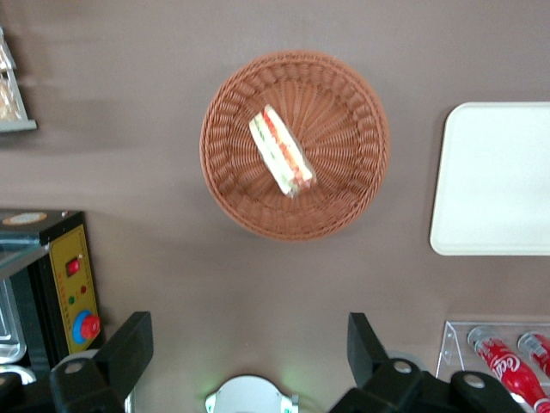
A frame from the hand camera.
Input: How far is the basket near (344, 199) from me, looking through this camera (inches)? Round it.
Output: 22
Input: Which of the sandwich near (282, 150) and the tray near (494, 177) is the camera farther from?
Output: tray
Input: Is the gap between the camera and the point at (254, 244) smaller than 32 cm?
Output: No.
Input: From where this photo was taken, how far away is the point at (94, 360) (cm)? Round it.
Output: 11
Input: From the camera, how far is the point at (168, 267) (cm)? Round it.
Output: 64
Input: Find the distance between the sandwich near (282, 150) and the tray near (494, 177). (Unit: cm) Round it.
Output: 38
